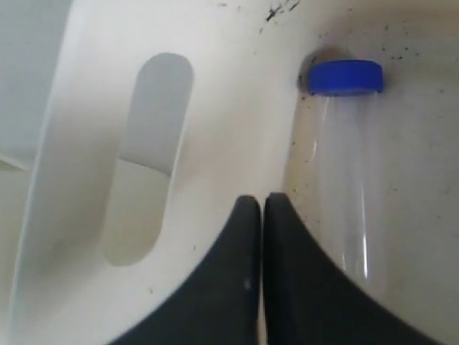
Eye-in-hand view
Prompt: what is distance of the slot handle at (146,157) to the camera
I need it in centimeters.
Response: 31.3 cm

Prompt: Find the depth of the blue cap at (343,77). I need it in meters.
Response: 0.208 m

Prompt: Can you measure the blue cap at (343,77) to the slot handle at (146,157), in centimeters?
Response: 16.3 cm

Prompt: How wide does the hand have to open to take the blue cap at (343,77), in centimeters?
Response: 1.7 cm

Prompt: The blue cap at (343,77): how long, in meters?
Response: 0.034 m

